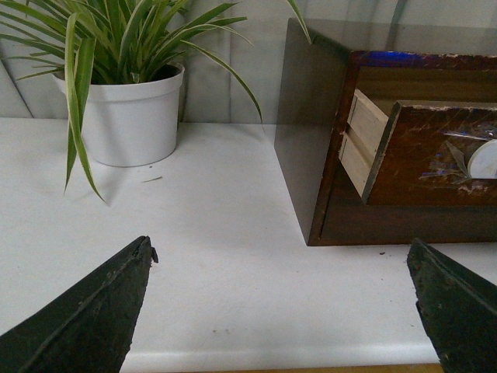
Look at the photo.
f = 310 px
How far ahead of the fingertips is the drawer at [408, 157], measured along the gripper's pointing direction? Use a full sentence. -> The gripper's remaining advance to be level with the drawer at [408, 157] is 96 mm.
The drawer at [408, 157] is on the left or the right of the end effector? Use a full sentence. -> With respect to the fingers, the drawer at [408, 157] is located on the right.
